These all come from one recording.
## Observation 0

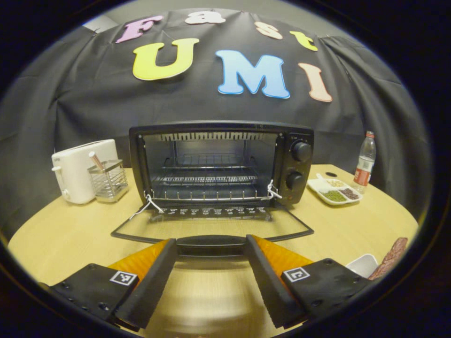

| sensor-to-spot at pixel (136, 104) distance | 53.3 cm |
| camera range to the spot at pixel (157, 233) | 23.8 cm |
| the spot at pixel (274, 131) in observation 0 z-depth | 25.4 cm |
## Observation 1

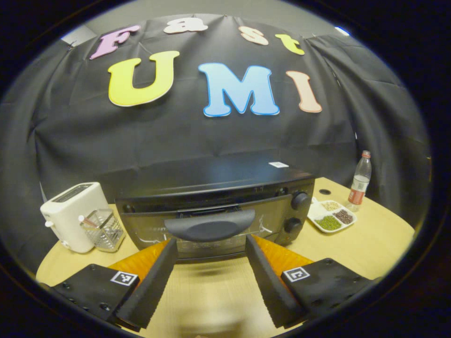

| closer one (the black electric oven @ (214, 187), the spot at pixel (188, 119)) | The black electric oven @ (214, 187) |
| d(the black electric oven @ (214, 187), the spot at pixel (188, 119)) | 44.1 cm |
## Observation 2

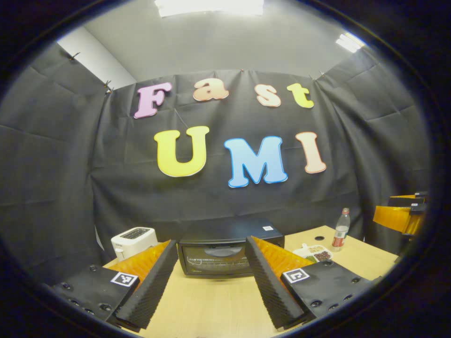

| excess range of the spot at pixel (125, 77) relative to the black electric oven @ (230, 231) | 116.6 cm |
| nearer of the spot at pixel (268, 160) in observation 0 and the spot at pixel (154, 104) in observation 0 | The spot at pixel (268, 160) in observation 0 |
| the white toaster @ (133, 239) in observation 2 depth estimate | 47.1 cm |
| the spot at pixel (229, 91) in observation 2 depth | 104.5 cm |
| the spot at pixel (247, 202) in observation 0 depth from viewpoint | 31.9 cm |
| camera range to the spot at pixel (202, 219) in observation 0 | 29.2 cm |
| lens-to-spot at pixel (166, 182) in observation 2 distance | 83.5 cm |
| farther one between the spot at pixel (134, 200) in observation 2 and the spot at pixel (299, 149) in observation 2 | The spot at pixel (299, 149) in observation 2 |
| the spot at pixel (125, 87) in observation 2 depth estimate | 102.1 cm |
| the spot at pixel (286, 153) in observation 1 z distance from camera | 67.4 cm |
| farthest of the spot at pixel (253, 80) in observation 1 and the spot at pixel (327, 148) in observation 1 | The spot at pixel (327, 148) in observation 1 |
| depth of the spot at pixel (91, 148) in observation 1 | 45.6 cm |
